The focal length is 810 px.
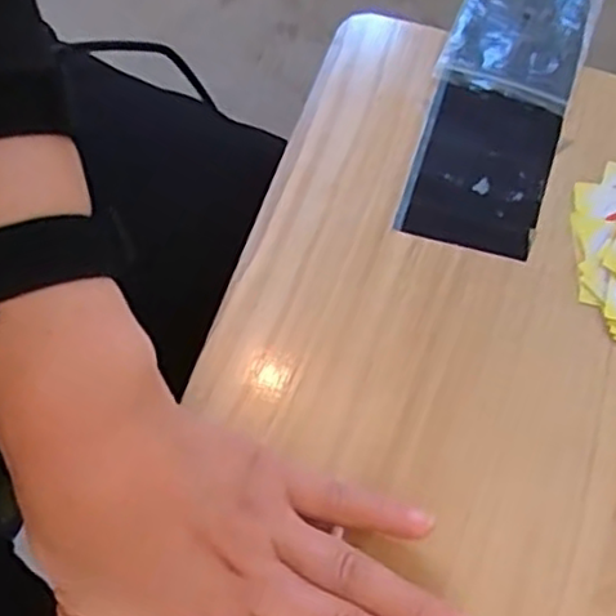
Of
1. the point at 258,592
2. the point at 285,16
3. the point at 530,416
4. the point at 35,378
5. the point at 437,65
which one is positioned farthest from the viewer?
the point at 285,16

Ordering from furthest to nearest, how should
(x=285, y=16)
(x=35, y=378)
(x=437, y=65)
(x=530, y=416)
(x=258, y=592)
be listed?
(x=285, y=16) → (x=437, y=65) → (x=530, y=416) → (x=258, y=592) → (x=35, y=378)

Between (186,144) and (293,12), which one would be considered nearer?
(186,144)

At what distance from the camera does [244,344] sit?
0.335 metres

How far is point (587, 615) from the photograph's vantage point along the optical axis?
293 mm

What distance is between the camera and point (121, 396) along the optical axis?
0.871 ft

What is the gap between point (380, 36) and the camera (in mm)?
396

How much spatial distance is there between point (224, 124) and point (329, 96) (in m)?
0.068

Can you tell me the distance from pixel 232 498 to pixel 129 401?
1.99 inches

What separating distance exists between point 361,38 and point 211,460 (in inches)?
8.93

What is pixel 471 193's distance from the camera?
35.8 cm

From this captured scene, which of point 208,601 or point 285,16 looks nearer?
point 208,601

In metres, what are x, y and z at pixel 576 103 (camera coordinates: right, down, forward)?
(0.129, -0.098, 0.375)

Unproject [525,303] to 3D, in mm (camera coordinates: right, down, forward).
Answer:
(91, -2, 334)

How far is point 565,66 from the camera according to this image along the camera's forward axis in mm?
378

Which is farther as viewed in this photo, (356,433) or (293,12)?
(293,12)

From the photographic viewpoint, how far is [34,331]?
0.251 metres

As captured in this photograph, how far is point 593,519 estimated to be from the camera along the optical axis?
304 millimetres

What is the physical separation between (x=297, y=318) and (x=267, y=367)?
2.5 centimetres

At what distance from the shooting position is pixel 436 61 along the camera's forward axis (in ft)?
1.264

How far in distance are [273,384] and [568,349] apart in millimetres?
121

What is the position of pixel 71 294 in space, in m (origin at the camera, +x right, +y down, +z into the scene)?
(-0.074, -0.005, 0.259)

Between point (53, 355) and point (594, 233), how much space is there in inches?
9.01
